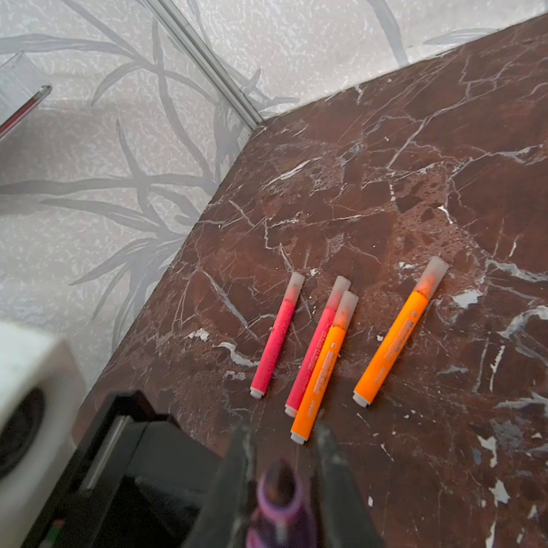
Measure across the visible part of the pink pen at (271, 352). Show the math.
Actual span ≈ 13.4 cm
Endpoints: (255, 397), (300, 274)
Span in the image = √((300 - 255)² + (397 - 274)²) = 131 px
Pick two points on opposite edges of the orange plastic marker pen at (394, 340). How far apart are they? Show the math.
Actual span ≈ 13.3 cm
Endpoints: (358, 403), (442, 259)
Span in the image = √((442 - 358)² + (403 - 259)²) = 167 px
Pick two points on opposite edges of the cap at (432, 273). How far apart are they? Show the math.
Actual span ≈ 3.4 cm
Endpoints: (421, 294), (441, 259)
Span in the image = √((441 - 421)² + (294 - 259)²) = 40 px
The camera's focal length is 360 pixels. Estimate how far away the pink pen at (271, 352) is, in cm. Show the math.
Depth = focal length · actual span / span in the image = 360 · 13.4 / 131 = 36.8 cm
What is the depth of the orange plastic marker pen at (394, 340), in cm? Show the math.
Depth = focal length · actual span / span in the image = 360 · 13.3 / 167 = 28.7 cm
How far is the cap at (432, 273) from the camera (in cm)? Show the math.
Depth = focal length · actual span / span in the image = 360 · 3.4 / 40 = 30.6 cm
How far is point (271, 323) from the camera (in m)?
0.42
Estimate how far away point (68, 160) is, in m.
0.64
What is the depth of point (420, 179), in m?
0.40
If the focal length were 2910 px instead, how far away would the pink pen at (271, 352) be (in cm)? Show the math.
Depth = focal length · actual span / span in the image = 2910 · 13.4 / 131 = 297.7 cm
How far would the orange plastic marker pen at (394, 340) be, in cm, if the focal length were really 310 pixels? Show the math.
Depth = focal length · actual span / span in the image = 310 · 13.3 / 167 = 24.7 cm
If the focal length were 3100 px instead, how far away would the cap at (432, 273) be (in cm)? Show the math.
Depth = focal length · actual span / span in the image = 3100 · 3.4 / 40 = 263.5 cm
